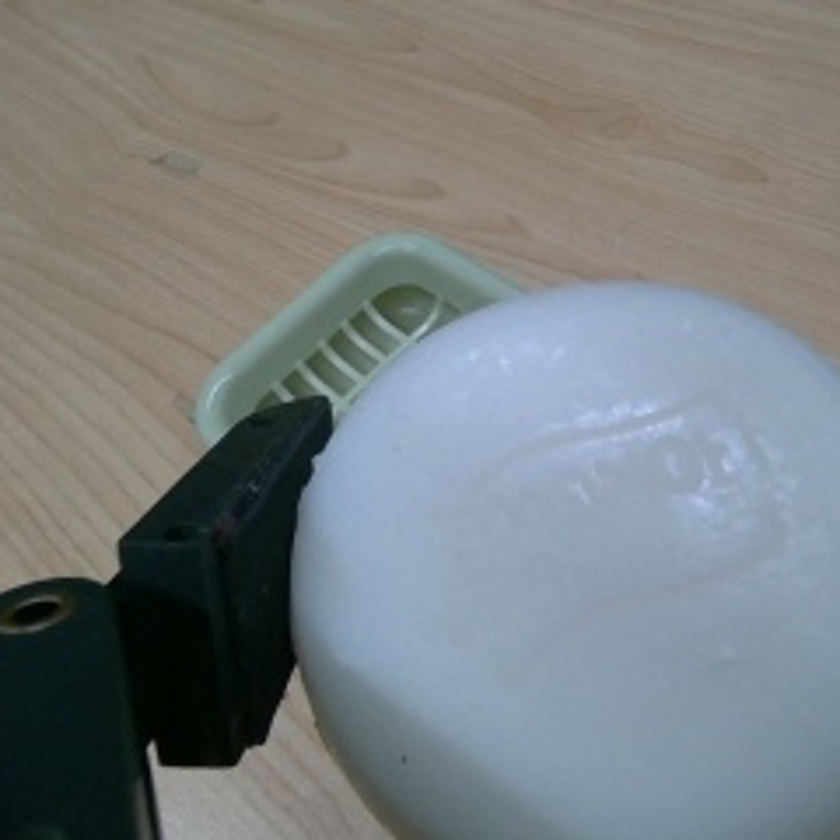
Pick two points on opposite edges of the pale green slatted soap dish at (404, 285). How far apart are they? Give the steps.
Real size ≈ 8.4 cm
Opposite edges: (200, 434), (459, 254)
Size in the image = sqrt((459 - 200)^2 + (434 - 254)^2) = 315 px
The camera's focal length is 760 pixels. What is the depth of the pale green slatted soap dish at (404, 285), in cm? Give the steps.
Distance from the camera = focal length * real size / size in the image = 760 * 8.4 / 315 = 20.3 cm
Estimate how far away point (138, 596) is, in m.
0.07
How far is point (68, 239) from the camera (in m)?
0.29
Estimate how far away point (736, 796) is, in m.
0.07
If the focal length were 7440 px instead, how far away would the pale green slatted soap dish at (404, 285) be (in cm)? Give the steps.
Distance from the camera = focal length * real size / size in the image = 7440 * 8.4 / 315 = 198.4 cm
